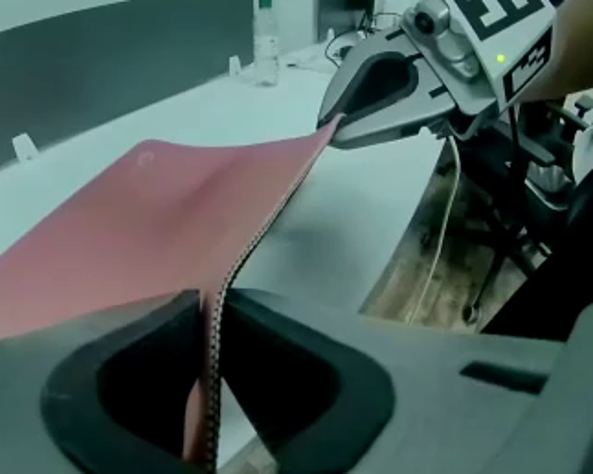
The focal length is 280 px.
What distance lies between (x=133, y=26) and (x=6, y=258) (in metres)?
0.50

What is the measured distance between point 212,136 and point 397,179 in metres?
0.32

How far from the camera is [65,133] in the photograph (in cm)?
39.6

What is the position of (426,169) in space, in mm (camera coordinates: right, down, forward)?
(210, -96, 443)

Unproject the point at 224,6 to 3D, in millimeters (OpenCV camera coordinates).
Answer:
(-149, -588, 540)

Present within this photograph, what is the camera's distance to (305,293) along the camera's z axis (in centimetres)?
28.9

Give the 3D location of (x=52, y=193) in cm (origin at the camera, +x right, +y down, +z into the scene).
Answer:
(-37.2, -4.6, 32.1)

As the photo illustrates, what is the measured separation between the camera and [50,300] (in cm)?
21.8

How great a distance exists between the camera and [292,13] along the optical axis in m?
0.97

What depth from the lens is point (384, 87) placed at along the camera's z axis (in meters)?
0.24

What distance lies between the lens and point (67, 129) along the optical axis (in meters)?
0.40

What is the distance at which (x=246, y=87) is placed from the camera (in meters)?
0.64

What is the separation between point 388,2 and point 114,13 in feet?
6.25

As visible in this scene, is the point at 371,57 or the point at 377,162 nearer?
the point at 371,57

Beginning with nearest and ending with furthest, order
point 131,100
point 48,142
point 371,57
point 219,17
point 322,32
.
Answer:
point 371,57 → point 48,142 → point 131,100 → point 219,17 → point 322,32

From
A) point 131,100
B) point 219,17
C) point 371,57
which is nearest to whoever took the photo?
point 371,57

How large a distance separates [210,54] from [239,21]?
0.14 metres

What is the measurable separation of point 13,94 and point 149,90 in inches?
12.00

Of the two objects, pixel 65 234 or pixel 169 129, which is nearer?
pixel 65 234

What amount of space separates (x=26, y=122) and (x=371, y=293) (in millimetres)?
610

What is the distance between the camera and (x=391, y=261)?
33.5 centimetres

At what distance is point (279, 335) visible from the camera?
9.1cm

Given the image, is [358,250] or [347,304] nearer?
[347,304]
